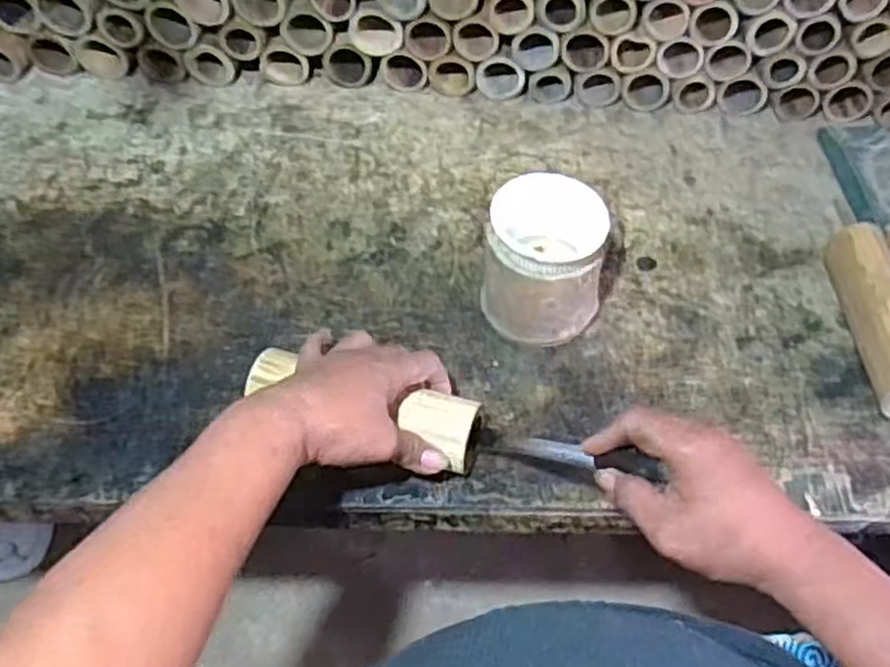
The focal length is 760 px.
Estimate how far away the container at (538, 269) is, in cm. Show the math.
Opposite edges: (546, 171), (546, 346)
Actual span ≈ 15.1 cm
Apparent span = 346 - 171 = 175 px
Depth = focal length * actual span / apparent span = 760 * 15.1 / 175 = 65.6 cm
